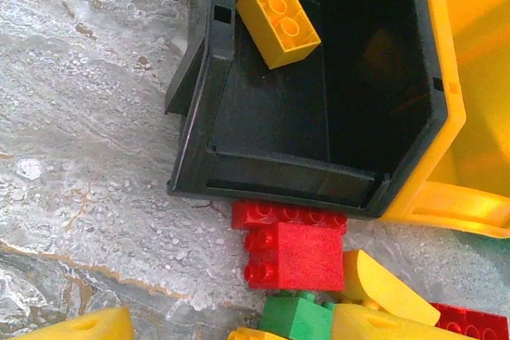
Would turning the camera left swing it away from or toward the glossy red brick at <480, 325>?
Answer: away from
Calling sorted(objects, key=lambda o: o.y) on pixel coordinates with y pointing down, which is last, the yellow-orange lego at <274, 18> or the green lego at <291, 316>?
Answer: the green lego
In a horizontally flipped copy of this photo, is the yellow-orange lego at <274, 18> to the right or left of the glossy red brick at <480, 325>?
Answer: right
